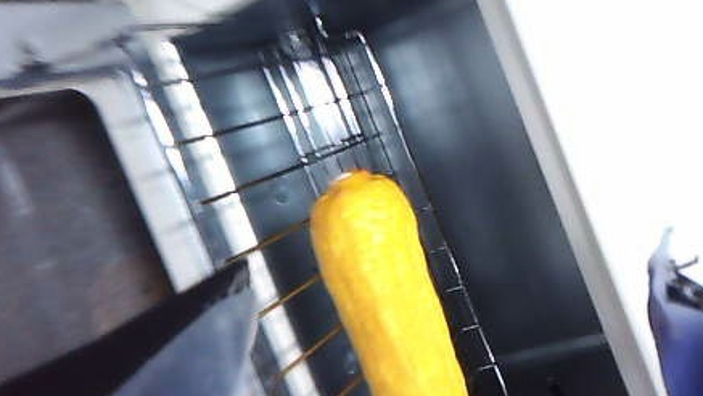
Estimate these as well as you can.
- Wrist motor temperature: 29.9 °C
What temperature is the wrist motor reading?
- The wrist motor reads 29.9 °C.
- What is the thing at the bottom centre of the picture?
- A long yellow object, like an ear of corn.
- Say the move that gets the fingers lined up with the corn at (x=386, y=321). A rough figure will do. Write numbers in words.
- Left by three centimetres and down by ten centimetres.
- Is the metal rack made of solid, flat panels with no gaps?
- No, it's made of thin wires.
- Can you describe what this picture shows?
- A long yellow object that looks like corn is over a wire rack inside a dark container with a light rim, with parts of a gripper at the edges.
